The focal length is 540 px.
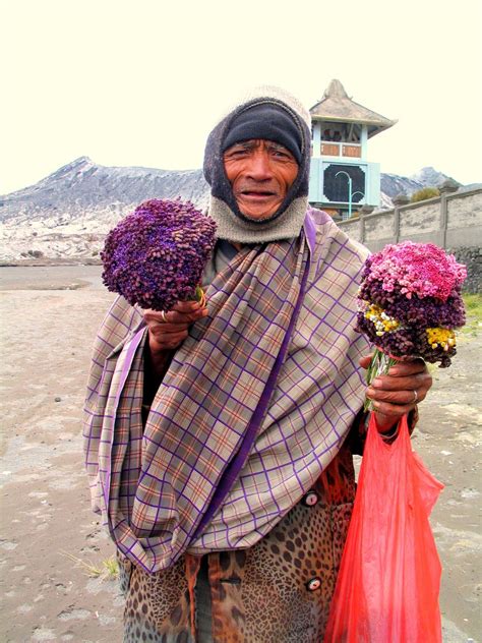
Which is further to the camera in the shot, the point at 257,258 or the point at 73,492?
the point at 73,492

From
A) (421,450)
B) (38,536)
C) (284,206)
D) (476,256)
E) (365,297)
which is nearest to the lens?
(365,297)

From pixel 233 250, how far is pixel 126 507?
2.69 ft

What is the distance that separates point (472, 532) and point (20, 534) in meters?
2.97

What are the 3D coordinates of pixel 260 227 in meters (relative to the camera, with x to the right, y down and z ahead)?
(0.06, -0.28, 1.62)

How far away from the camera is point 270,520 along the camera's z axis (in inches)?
57.3

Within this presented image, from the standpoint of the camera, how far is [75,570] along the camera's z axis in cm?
325

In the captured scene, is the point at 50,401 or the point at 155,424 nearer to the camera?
the point at 155,424

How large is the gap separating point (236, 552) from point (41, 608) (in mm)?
2010

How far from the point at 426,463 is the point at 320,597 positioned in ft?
10.4

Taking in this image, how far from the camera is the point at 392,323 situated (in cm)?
129

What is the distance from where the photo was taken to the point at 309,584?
5.11ft

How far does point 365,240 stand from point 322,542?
69.8 feet

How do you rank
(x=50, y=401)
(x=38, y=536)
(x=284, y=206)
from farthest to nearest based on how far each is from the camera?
(x=50, y=401) → (x=38, y=536) → (x=284, y=206)

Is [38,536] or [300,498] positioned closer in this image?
[300,498]

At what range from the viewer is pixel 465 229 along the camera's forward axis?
16.2 meters

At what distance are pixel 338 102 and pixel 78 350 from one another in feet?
124

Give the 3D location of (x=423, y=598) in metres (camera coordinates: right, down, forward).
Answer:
(0.52, 0.79, 1.56)

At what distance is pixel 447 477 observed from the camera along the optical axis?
4242 millimetres

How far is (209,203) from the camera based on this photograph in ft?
5.61

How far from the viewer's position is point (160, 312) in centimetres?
143

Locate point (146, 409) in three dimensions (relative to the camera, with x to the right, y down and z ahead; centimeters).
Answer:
(-28, 26, 162)

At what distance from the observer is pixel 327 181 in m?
39.2
